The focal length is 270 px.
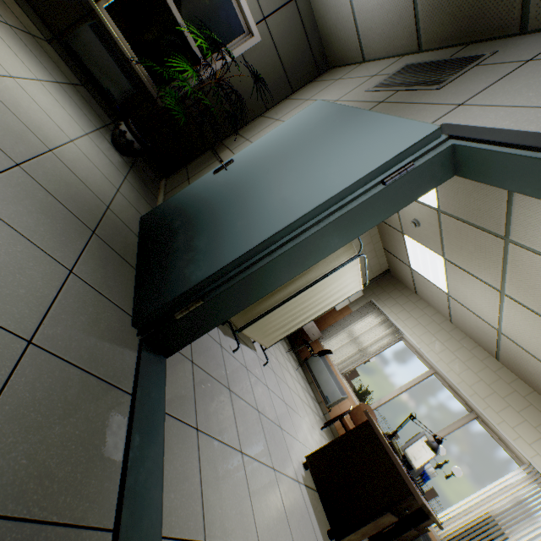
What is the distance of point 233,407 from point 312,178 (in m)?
1.82

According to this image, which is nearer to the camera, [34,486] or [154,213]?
[34,486]

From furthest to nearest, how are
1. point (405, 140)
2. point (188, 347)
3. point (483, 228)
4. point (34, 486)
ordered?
point (483, 228), point (188, 347), point (405, 140), point (34, 486)

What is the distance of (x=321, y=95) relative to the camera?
3.46 meters

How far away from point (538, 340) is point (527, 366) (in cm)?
88

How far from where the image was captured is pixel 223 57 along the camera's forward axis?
3549 millimetres

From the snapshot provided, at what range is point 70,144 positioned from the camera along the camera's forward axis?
88.5 inches

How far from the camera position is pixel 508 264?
3326 millimetres

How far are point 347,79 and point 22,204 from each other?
3.66 metres

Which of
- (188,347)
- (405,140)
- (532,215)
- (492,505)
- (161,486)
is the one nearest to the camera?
(161,486)

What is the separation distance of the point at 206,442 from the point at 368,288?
650 cm

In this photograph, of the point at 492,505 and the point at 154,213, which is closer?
the point at 154,213

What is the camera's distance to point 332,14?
358cm

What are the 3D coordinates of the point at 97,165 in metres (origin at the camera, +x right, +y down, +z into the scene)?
(-1.60, -0.97, 2.50)

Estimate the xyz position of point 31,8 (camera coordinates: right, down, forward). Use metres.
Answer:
(-2.77, -3.04, 3.14)

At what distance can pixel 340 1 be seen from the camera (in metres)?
3.33

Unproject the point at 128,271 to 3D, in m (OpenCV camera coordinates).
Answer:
(-1.00, 0.01, 1.91)

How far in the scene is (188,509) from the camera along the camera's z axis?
3.95ft

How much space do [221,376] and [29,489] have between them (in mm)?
1570

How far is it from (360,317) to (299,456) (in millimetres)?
4390

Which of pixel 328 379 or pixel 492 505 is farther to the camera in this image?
pixel 328 379

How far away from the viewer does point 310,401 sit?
5223 mm

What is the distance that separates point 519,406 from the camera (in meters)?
4.36
